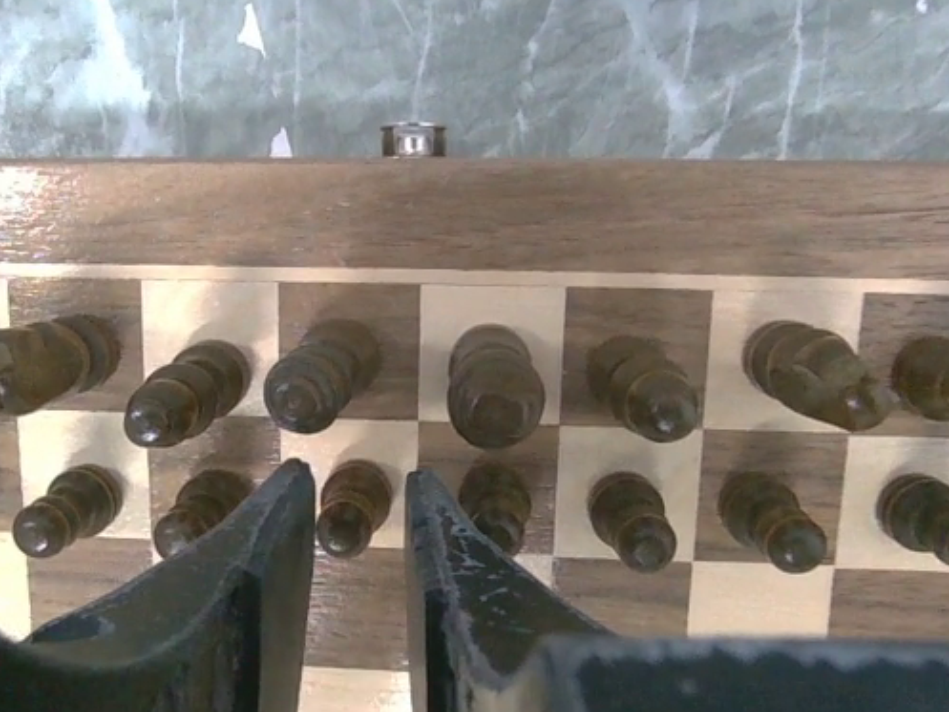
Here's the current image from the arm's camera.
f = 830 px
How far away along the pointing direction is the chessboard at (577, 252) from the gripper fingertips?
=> Around 4.9 centimetres.
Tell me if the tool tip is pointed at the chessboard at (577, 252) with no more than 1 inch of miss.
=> No.
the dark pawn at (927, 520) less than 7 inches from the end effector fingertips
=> Yes.
